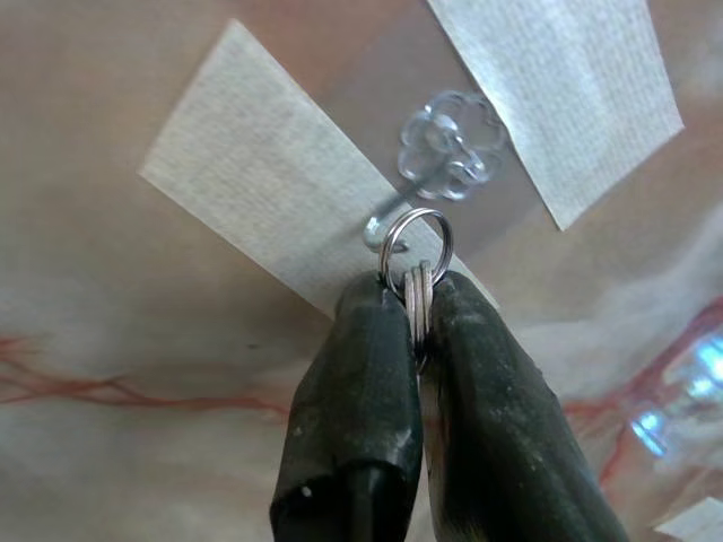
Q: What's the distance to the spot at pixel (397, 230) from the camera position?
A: 10.2 centimeters
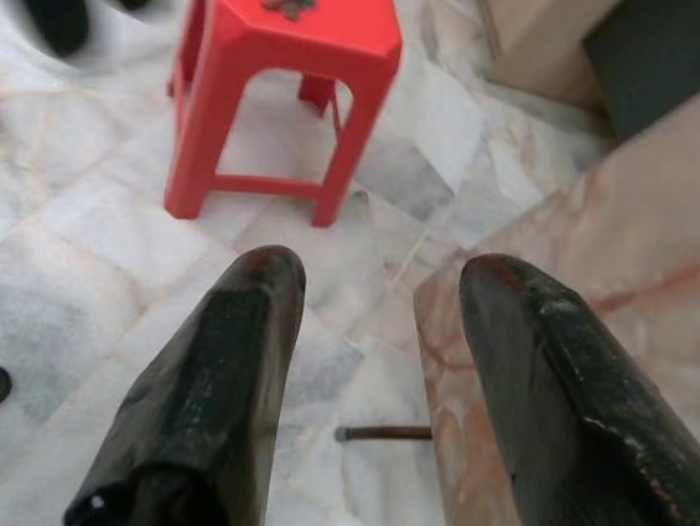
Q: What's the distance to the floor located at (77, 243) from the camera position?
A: 84.6 centimeters
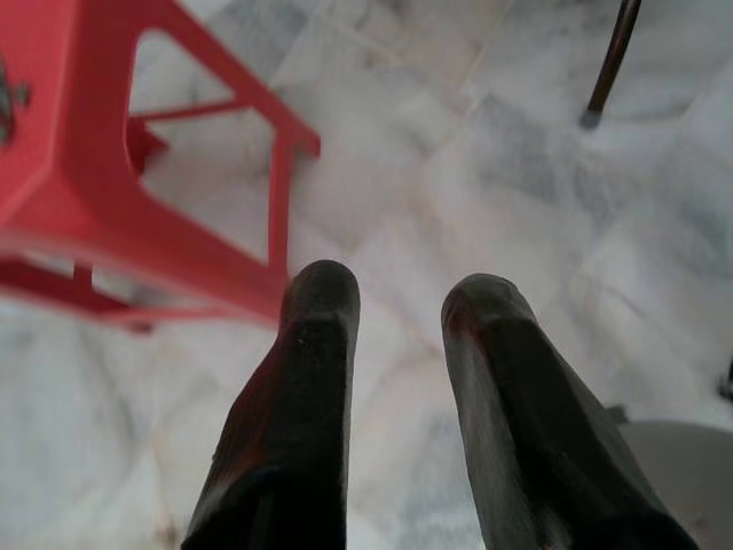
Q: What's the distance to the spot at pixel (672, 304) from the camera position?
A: 60.4 centimeters
